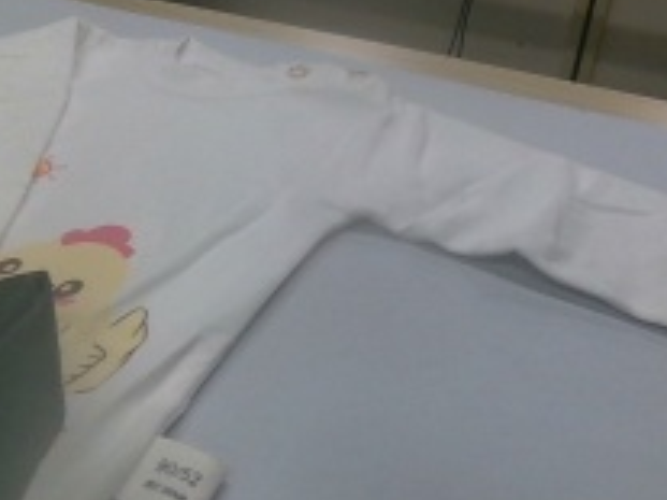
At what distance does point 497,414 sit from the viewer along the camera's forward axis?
0.700 ft

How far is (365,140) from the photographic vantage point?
35.7 centimetres

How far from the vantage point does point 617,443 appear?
0.206m

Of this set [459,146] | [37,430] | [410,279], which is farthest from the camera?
[459,146]

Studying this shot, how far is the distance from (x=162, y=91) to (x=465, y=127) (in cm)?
17.2

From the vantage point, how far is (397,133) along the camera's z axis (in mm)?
365

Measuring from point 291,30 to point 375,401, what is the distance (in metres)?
0.438

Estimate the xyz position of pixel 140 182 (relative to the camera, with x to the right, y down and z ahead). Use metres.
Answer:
(-0.088, -0.031, 0.318)

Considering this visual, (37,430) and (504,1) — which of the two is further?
(504,1)

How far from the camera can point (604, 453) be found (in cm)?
20.3

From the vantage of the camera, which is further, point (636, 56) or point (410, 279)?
point (636, 56)

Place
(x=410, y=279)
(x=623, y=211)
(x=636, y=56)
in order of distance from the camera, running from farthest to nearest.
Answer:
(x=636, y=56) → (x=623, y=211) → (x=410, y=279)

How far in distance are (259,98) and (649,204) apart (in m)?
0.210

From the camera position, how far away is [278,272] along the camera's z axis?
26.2 cm

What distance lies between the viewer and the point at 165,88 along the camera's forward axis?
0.403 m

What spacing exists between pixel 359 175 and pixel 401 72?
0.498ft

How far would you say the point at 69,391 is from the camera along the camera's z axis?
21.0 cm

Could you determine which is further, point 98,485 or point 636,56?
point 636,56

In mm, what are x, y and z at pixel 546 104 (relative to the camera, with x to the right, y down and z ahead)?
(126, -86, 419)

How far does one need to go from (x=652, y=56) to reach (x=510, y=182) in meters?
1.247

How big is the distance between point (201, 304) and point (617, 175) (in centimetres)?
21.9

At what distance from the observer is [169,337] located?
23.1cm

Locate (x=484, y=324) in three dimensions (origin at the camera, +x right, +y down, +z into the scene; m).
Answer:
(0.053, 0.026, 0.248)
